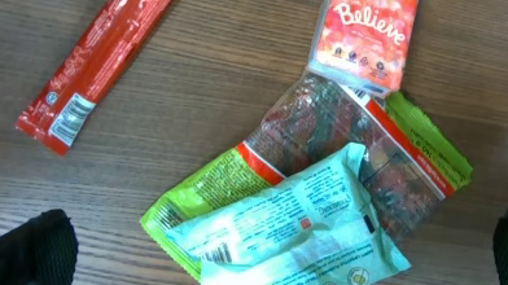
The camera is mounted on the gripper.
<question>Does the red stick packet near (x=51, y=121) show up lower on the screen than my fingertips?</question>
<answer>No.</answer>
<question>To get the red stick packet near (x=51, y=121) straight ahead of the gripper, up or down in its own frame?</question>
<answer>Down.</answer>
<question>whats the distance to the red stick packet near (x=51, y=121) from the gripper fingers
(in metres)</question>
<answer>About 0.211 m.</answer>
